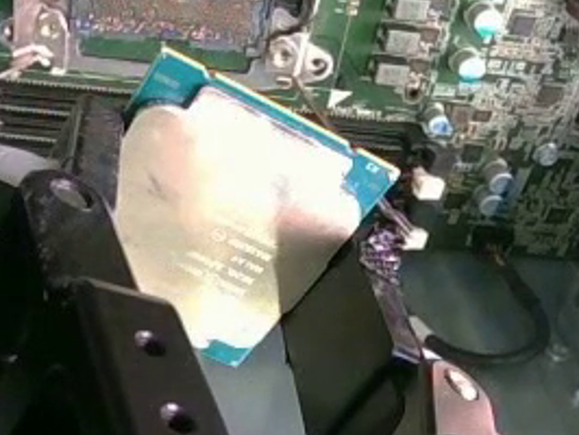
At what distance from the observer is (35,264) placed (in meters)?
0.096

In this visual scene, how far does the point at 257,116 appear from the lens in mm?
136

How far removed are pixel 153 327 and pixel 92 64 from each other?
0.616ft

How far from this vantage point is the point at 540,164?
0.995 feet

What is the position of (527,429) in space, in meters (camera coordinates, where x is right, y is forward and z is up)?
(0.067, 0.254, -0.061)

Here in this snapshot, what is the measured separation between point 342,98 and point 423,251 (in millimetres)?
69

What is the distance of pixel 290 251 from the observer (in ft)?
0.484

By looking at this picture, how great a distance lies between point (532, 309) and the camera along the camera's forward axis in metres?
0.293

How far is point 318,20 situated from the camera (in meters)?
0.265

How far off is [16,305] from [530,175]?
23.5cm

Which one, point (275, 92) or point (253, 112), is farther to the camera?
point (275, 92)

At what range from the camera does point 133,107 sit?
135mm

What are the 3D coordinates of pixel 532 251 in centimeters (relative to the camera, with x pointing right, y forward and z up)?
(8.5, 32.2, -1.2)

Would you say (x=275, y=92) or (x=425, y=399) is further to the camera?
(x=275, y=92)

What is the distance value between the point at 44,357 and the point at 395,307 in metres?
0.063

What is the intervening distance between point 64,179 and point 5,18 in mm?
158

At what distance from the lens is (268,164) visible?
0.139 meters

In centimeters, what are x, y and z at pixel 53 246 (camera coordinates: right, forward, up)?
(-2.8, 9.9, -0.3)

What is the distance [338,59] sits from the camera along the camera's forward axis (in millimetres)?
272

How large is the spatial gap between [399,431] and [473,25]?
175 mm
